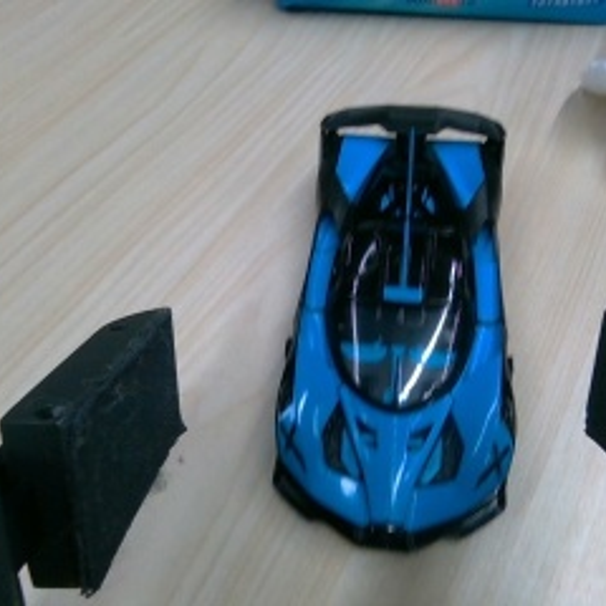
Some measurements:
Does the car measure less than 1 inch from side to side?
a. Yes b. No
b
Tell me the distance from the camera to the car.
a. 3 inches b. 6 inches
b
